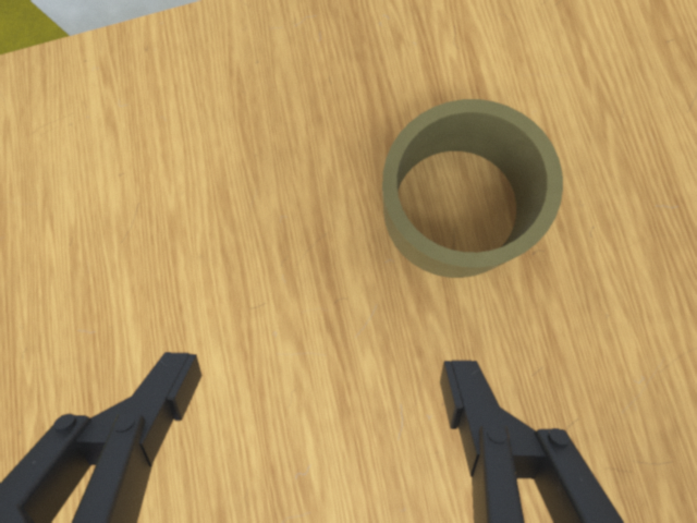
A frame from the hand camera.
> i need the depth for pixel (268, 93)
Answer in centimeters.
Approx. 27.2 cm
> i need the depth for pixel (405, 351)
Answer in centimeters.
Approx. 23.6 cm
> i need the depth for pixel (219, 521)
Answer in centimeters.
Approx. 23.2 cm
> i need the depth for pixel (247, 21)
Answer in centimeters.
Approx. 28.2 cm
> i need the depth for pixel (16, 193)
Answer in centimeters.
Approx. 28.0 cm
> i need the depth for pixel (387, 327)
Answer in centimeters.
Approx. 23.9 cm
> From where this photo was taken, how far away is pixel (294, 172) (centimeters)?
Approx. 26.1 cm
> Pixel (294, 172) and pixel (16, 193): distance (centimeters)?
Approx. 20.7 cm
